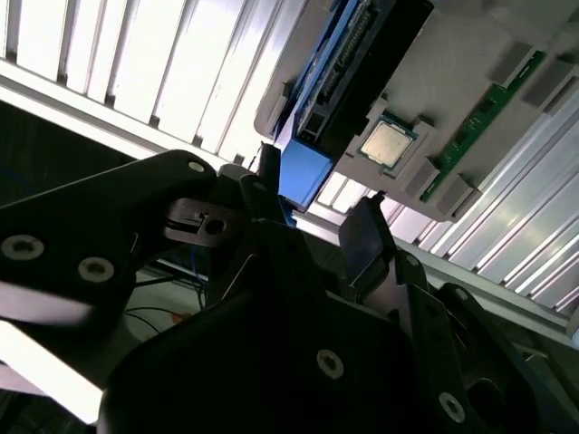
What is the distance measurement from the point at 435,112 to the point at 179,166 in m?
0.252

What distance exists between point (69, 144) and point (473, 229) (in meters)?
1.270

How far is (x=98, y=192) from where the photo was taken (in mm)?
81

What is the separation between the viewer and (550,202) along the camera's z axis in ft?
1.112

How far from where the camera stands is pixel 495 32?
261 millimetres

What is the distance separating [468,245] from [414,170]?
115 mm

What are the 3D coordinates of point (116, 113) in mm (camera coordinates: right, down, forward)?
(-150, -89, 307)

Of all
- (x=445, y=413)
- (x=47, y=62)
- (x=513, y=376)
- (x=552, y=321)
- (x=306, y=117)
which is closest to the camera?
(x=445, y=413)

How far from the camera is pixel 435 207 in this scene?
13.20 inches

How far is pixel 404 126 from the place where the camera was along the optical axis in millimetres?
293

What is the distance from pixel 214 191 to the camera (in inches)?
4.33

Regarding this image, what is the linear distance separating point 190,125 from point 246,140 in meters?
0.050

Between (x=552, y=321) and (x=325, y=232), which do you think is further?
(x=552, y=321)

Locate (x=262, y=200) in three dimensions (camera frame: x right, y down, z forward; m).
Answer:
(-0.008, -0.005, 0.111)

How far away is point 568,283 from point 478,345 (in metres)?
0.390

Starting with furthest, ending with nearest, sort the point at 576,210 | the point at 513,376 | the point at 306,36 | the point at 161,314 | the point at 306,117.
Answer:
the point at 161,314 > the point at 576,210 > the point at 306,36 > the point at 306,117 > the point at 513,376

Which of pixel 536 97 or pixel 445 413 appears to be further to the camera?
pixel 536 97

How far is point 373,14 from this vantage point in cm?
12.9

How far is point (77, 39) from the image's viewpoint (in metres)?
0.277

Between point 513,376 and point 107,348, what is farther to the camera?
point 513,376

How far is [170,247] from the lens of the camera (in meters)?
0.103

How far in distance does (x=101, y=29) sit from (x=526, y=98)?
33.6 centimetres

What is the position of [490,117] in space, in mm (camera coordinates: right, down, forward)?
(151, -75, 268)
